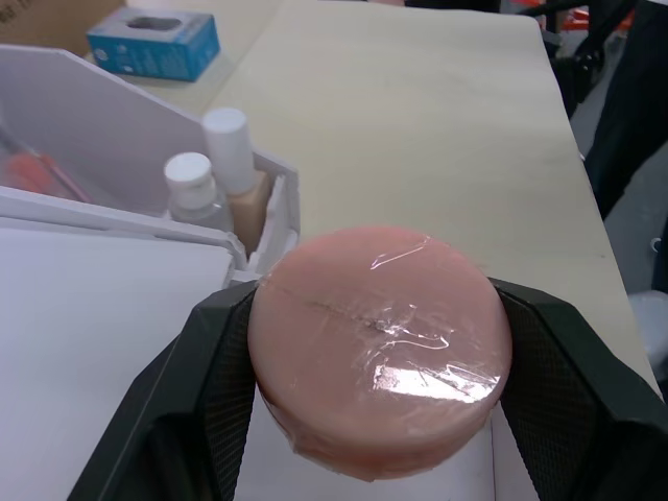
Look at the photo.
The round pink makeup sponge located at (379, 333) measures 0.052 m across.
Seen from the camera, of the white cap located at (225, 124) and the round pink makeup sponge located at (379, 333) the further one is the white cap.
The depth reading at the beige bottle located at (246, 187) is 0.252 m.
